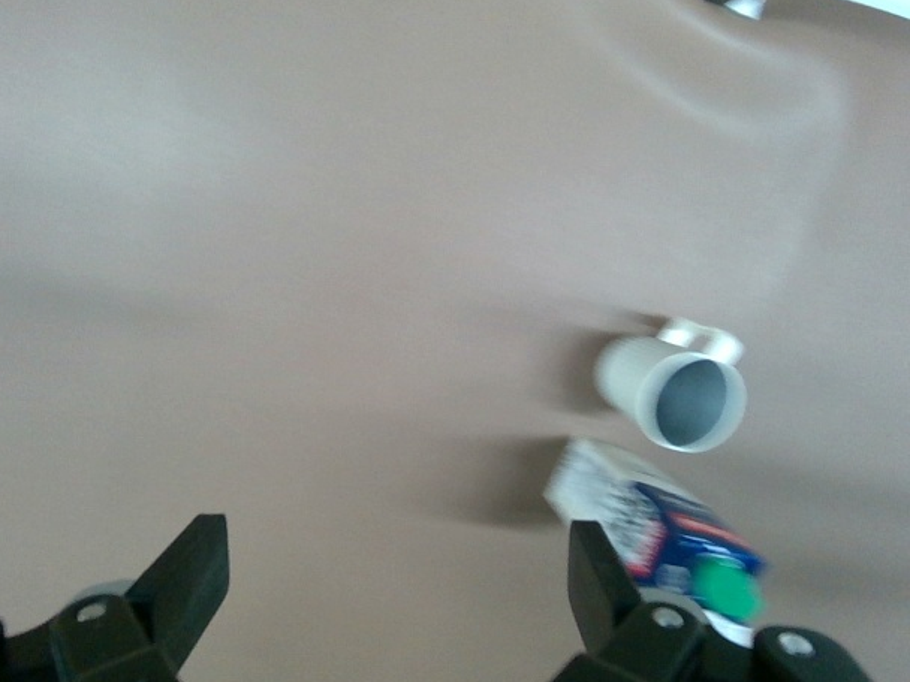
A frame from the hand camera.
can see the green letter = no
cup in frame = yes
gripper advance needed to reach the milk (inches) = 8.8
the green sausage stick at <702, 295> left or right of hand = not in view
